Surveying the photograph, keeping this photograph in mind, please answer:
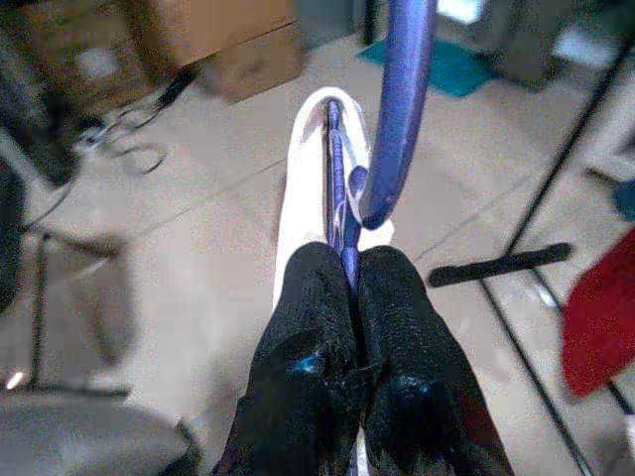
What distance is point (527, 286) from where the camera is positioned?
38.98 inches

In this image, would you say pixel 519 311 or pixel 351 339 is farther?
pixel 519 311

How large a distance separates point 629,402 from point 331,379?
3.453 feet

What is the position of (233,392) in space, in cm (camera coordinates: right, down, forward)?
(-18.1, 34.7, 87.4)

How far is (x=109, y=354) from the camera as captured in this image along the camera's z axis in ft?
3.103

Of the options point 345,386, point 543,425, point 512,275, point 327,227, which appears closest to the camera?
point 345,386

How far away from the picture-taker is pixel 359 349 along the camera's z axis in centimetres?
6.7

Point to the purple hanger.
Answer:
[398, 109]

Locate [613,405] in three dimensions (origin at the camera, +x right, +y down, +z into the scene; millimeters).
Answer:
(615, 352, 820)

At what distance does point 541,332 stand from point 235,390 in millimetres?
710

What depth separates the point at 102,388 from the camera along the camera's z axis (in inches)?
35.40

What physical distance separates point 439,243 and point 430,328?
106.1cm

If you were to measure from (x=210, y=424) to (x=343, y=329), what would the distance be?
89.5 centimetres

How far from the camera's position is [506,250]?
38.29 inches

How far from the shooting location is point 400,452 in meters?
0.061

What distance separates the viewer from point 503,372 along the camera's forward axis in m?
0.864

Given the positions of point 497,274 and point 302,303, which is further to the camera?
point 497,274

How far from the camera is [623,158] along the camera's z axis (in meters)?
1.087
